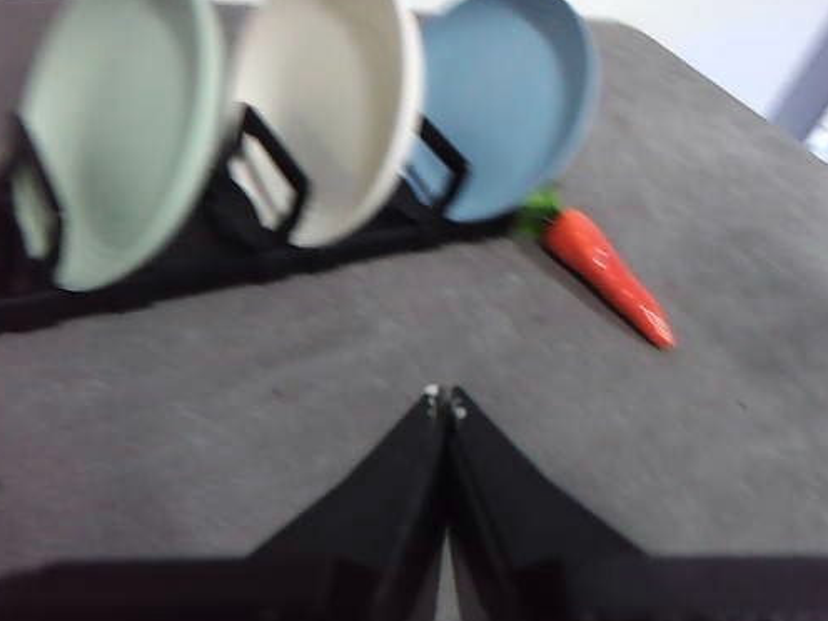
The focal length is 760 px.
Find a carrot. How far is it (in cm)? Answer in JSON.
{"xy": [575, 241], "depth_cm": 62.6}
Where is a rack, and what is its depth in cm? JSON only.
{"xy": [0, 287], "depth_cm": 42.3}
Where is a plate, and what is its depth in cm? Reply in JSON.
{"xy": [329, 67], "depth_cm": 52.9}
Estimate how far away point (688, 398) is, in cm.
55.9
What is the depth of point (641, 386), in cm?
55.3
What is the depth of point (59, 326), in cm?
43.9
